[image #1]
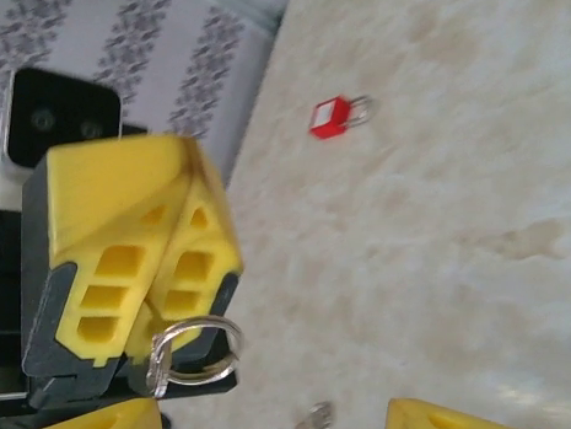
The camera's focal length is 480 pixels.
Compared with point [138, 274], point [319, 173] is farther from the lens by 44.3 cm.
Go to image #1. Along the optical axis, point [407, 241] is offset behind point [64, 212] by 30.0 cm.
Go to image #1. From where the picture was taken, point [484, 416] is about 30.0 cm away.
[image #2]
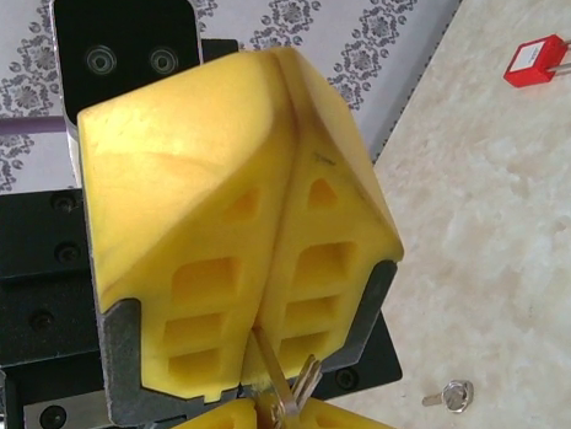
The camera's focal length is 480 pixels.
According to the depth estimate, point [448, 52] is 68.3 cm from the camera.
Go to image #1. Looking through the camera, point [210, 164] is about 12.5 cm away.
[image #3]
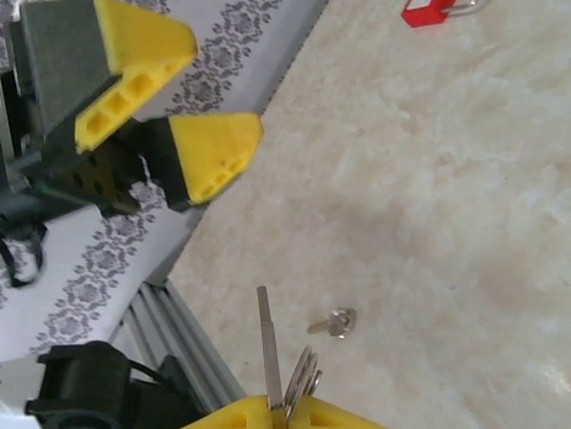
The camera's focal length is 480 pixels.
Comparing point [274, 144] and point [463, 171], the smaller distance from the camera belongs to point [463, 171].
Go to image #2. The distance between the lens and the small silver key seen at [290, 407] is 7.6 cm.
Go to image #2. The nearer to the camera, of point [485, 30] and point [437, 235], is point [437, 235].
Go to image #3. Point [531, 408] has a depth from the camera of 25.4 cm.
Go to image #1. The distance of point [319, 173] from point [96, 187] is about 45.9 cm.
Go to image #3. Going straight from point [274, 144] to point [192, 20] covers 23.9 cm.
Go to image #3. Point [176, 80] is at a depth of 72.0 cm.
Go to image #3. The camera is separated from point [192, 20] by 71.0 cm.
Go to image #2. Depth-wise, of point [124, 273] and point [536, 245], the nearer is point [124, 273].
